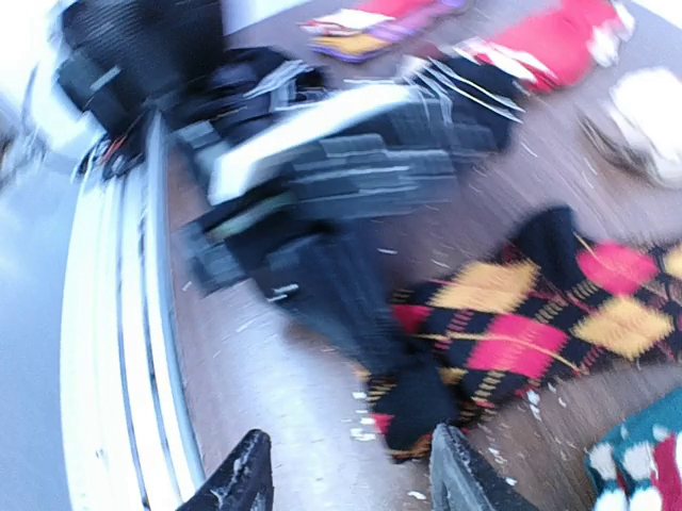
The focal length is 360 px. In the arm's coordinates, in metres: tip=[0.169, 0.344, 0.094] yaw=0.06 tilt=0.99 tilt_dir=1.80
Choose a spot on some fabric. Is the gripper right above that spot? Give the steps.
Fabric: at (565, 303)
Going straight down, the gripper lands at: (386, 450)
Error right in the picture ≈ 0.098 m
Error up in the picture ≈ 0.062 m
Picture right, in the arm's axes = (cos(yaw), sin(yaw)) = (cos(0.06), sin(0.06)) = (0.998, 0.060)
Picture up, in the arm's axes = (-sin(yaw), cos(yaw)) = (-0.060, 0.998)
Move = error right × picture right + error up × picture up = 0.098 × (0.998, 0.060) + 0.062 × (-0.060, 0.998) = (0.094, 0.068) m
Target = tip + move = (0.169, 0.344) + (0.094, 0.068) = (0.263, 0.412) m
Distance to move = √(0.094² + 0.068²) = 0.116 m
Lined up (within 0.02 m)? 0.116 ≥ 0.02, so no
